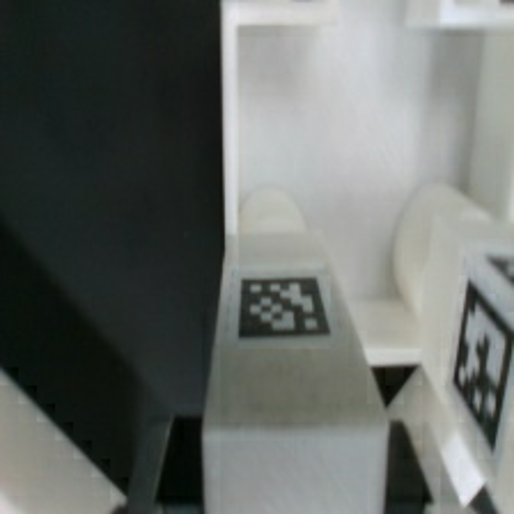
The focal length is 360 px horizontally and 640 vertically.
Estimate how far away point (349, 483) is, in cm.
6.5
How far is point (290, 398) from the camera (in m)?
0.067
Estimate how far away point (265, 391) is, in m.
0.068
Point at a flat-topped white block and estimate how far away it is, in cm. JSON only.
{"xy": [294, 421], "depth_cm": 6.3}
